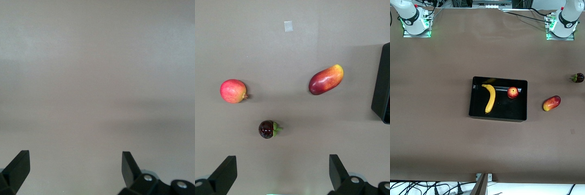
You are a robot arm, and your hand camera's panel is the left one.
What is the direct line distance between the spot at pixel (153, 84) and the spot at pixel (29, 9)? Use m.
0.468
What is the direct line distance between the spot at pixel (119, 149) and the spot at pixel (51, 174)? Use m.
0.277
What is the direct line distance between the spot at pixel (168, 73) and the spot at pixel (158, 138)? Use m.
0.232
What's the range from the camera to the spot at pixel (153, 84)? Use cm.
54.0
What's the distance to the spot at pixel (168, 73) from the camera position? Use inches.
21.1
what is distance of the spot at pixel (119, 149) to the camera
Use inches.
22.7
